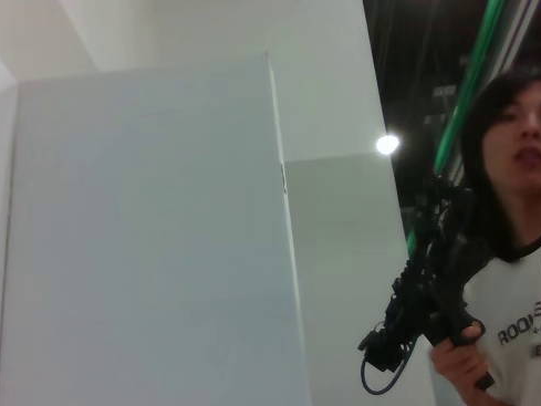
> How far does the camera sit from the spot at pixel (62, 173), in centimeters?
about 97.8 cm
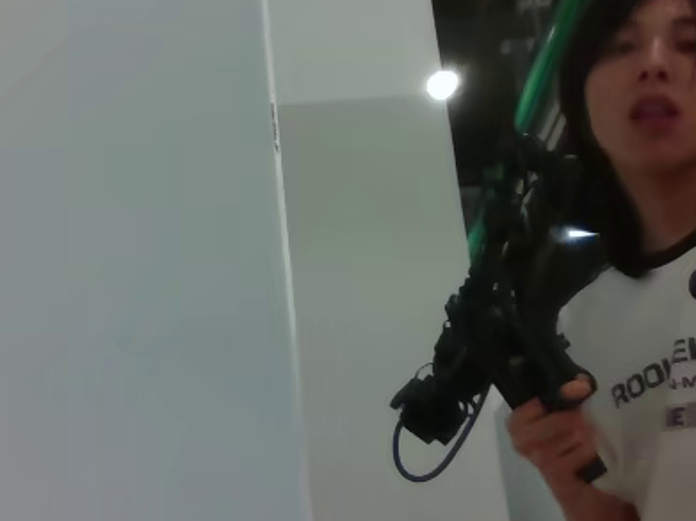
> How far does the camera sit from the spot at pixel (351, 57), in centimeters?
about 220.4 cm
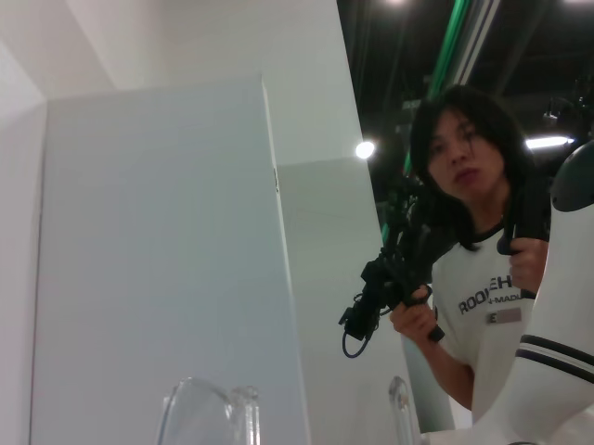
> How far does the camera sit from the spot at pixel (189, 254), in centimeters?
about 90.0 cm
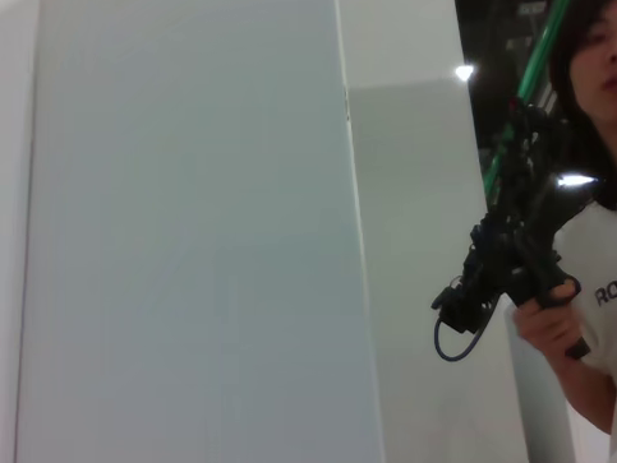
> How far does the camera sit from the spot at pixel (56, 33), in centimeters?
about 99.1 cm
